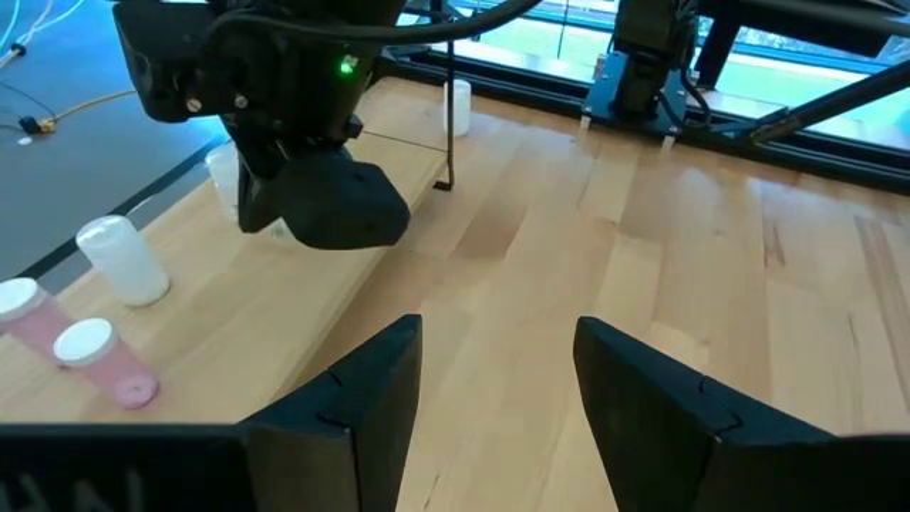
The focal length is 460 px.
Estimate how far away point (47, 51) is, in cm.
268.0
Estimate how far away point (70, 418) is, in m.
0.273
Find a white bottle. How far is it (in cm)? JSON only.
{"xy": [122, 259], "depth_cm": 30.7}
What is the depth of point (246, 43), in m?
0.203
